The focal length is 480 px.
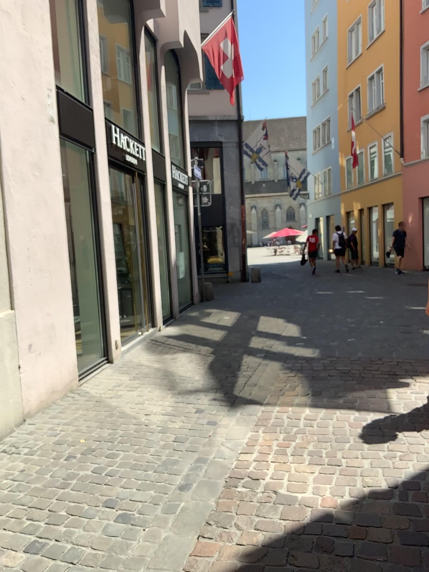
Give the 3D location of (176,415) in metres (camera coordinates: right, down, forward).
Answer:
(-0.30, 1.02, 3.75)

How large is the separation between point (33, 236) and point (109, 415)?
1543 millimetres

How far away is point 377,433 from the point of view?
313 cm

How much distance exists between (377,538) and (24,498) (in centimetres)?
180

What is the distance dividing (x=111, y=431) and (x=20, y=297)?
1.22 meters

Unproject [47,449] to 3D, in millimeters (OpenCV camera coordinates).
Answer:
(-1116, 1092, 3188)

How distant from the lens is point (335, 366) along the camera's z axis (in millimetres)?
4672

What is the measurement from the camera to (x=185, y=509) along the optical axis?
96.7 inches

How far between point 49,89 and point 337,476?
380 centimetres

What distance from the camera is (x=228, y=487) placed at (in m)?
2.63

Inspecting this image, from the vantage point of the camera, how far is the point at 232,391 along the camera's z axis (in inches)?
167

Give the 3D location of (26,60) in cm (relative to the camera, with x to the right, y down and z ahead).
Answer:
(-148, -176, 378)

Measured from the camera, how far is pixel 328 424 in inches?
132

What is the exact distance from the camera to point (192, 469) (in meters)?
2.88

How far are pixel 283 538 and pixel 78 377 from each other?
3.15m

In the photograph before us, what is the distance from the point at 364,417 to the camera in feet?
11.3

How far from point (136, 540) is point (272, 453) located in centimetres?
106

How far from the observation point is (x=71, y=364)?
4.48m
